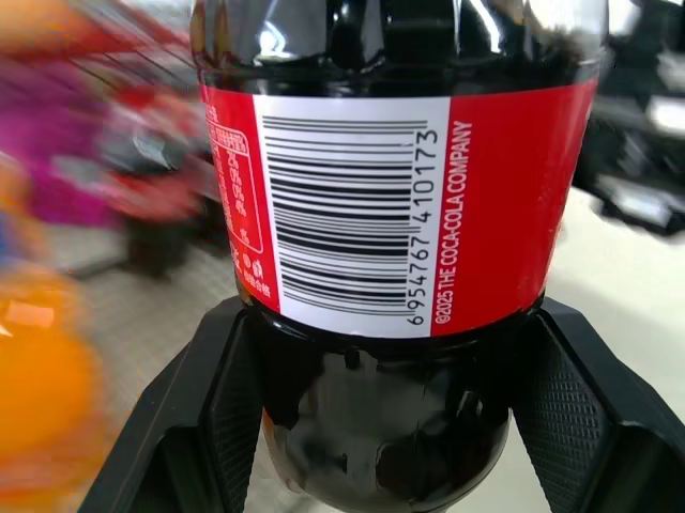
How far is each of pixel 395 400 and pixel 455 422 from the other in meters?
0.014

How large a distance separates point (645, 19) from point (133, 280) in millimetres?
363

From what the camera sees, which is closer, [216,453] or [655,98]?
[216,453]

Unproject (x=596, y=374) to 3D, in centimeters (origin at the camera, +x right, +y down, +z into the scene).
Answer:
(3.8, 1.7, 6.2)

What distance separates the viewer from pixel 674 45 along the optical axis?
162 millimetres

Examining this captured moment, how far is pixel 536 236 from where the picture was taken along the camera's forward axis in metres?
0.062

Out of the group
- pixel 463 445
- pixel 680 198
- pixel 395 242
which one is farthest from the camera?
pixel 680 198

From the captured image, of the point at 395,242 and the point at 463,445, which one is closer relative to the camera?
the point at 395,242

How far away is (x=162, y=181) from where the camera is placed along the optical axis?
0.968ft

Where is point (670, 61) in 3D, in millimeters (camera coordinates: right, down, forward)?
(128, -77, 162)

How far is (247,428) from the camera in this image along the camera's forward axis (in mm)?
77

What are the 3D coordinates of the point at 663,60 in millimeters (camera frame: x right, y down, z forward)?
(126, -78, 163)

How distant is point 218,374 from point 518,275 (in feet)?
0.160

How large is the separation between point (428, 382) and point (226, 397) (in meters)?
0.032

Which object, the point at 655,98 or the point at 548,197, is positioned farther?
the point at 655,98

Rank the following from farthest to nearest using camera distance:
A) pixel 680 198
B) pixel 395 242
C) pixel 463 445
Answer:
pixel 680 198
pixel 463 445
pixel 395 242

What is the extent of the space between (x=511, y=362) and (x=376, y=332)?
0.030m

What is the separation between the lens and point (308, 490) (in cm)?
8.8

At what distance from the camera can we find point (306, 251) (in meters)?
0.060

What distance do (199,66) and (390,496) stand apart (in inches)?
3.25

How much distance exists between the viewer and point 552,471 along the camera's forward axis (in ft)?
0.229

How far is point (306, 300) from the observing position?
64 mm

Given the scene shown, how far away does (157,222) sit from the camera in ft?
1.002
